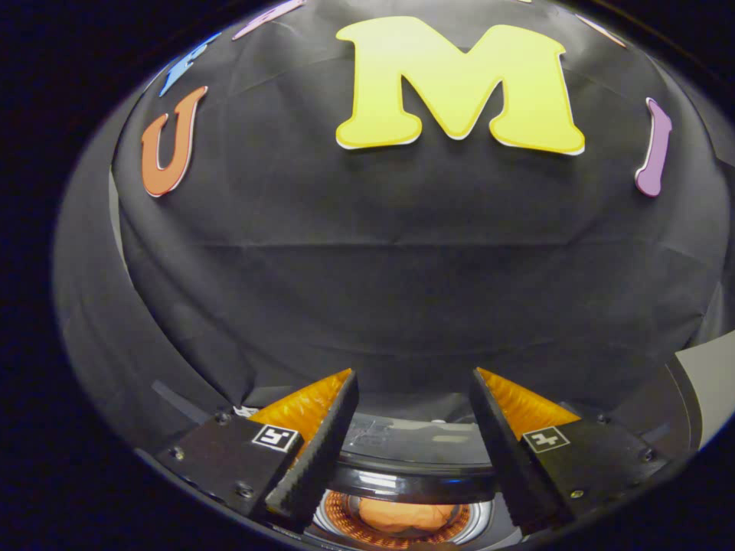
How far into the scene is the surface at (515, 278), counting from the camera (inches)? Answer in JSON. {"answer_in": 14.7}
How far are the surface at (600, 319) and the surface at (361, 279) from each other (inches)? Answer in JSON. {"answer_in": 22.8}
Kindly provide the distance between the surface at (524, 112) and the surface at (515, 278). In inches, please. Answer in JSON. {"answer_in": 12.6}
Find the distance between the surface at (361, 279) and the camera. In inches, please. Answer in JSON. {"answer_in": 17.3}
